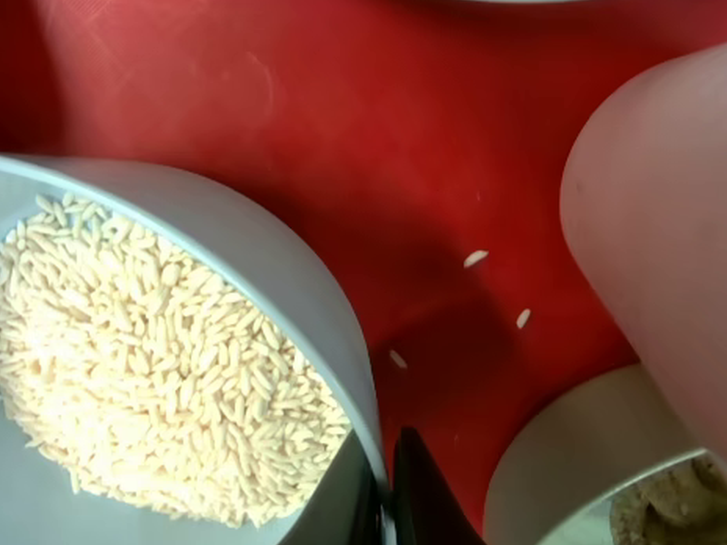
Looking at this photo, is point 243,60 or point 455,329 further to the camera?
point 455,329

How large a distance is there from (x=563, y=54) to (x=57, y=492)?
162mm

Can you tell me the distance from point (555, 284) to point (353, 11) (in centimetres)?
8.0

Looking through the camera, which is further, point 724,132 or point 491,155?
point 491,155

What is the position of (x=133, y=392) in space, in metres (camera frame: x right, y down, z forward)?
(-0.055, 0.029, 0.125)

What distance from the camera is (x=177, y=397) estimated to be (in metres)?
0.124

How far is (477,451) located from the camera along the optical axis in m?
0.147

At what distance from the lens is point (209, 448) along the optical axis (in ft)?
0.418

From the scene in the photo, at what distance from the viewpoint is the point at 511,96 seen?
112mm

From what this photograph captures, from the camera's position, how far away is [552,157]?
11.7 centimetres

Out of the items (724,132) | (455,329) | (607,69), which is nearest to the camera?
(724,132)

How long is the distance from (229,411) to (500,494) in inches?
2.86

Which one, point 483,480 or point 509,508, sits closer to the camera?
point 509,508

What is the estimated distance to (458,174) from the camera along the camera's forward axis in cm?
11.9

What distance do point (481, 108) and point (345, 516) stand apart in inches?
3.51

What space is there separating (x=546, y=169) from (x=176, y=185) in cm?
8.2

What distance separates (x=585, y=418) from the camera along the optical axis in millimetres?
118

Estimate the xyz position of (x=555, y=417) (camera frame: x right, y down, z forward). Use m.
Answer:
(0.050, 0.037, 0.129)

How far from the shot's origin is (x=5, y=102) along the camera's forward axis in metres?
0.116

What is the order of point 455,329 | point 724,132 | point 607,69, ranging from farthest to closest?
point 455,329
point 607,69
point 724,132

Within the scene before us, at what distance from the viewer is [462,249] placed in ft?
0.412

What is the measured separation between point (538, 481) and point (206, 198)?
0.311 ft

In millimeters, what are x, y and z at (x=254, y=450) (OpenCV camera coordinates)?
(-27, 44, 127)
